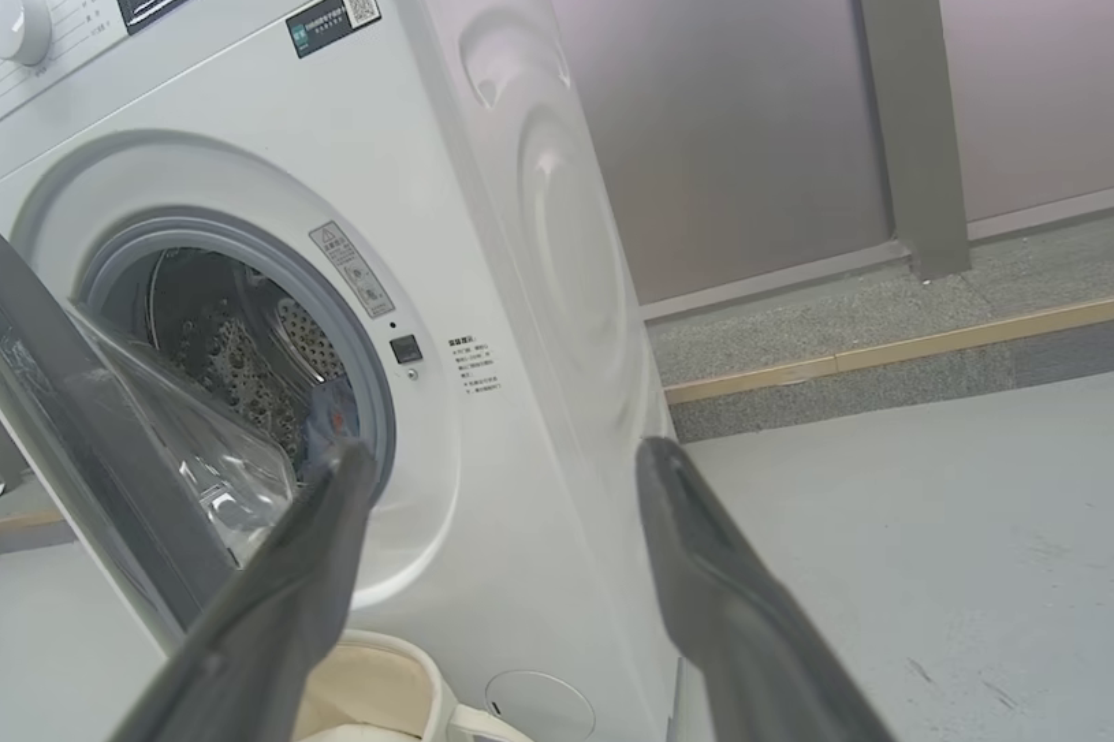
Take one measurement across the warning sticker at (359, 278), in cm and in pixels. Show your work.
Physical span: about 8.1 cm
Endpoints: (321, 226), (385, 313)
Span in pixels = sqrt((385 - 321)^2 + (313 - 226)^2) = 108 px
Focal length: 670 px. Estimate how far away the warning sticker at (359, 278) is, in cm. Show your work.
Distance from the camera = focal length * physical span / span in pixels = 670 * 8.1 / 108 = 50.2 cm
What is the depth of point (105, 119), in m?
0.514
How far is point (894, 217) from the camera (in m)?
1.193
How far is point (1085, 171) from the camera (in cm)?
109.9
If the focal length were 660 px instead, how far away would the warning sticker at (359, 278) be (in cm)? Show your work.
Distance from the camera = focal length * physical span / span in pixels = 660 * 8.1 / 108 = 49.5 cm
